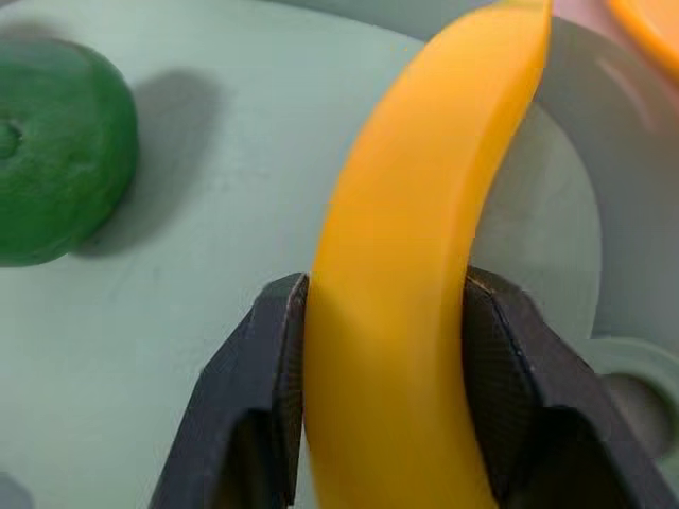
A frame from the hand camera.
distance from camera to the banana seen at (424, 265) (inches)? Answer in a sentence.
Along the camera's viewing axis, the banana seen at (424, 265) is 3.1 inches out.
Could you check which is nearer to the camera, the spot at pixel (272, 107) or the spot at pixel (398, 400)? Answer in a sentence.
The nearer to the camera, of the spot at pixel (272, 107) and the spot at pixel (398, 400), is the spot at pixel (398, 400).
Which is the more distant of the spot at pixel (194, 110) and the spot at pixel (512, 45)? Answer in a sentence.
Measured from the camera, the farther of the spot at pixel (194, 110) and the spot at pixel (512, 45) is the spot at pixel (194, 110).
which one is more distant the spot at pixel (35, 209) or the spot at pixel (457, 283)
Answer in a sentence.
Between the spot at pixel (35, 209) and the spot at pixel (457, 283), the more distant from the lens is the spot at pixel (35, 209).
Please report the distance between the lens and the spot at pixel (488, 448). (Unit: inches) Answer in a sentence.
The spot at pixel (488, 448) lies at roughly 2.8 inches from the camera.
Find the real distance, not the image one, between the banana seen at (424, 265) and the spot at pixel (457, 283). (Unit: inches) Answer in a sentence.
The banana seen at (424, 265) and the spot at pixel (457, 283) are 0.3 inches apart.
